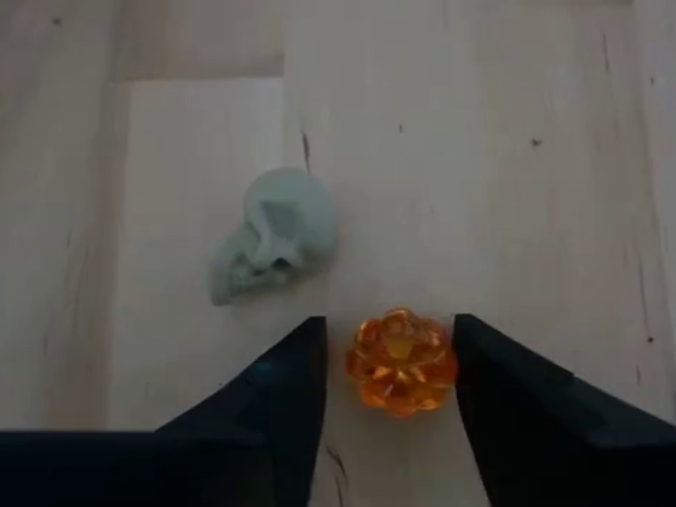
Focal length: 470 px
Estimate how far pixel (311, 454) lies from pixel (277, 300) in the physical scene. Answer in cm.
Approximately 3.6cm
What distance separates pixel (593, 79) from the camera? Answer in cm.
Approximately 11.6cm
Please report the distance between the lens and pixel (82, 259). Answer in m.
Approximately 0.109m
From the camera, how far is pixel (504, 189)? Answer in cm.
Approximately 11.2cm
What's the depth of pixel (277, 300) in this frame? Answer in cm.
Approximately 10.8cm
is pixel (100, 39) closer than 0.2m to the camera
Yep
